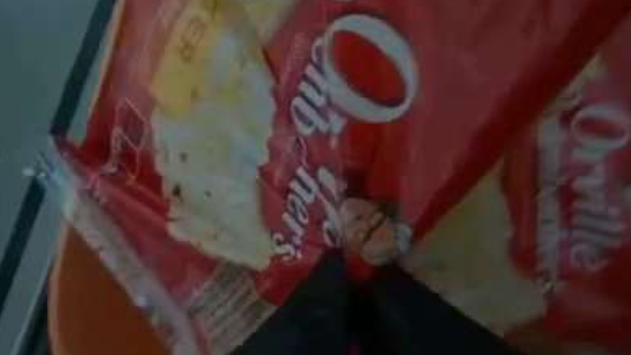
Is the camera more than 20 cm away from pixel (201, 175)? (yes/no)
No.
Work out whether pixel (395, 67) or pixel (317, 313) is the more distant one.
Pixel (395, 67).
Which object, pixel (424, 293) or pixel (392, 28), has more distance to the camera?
Pixel (392, 28).
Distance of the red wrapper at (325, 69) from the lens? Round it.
About 11 cm.
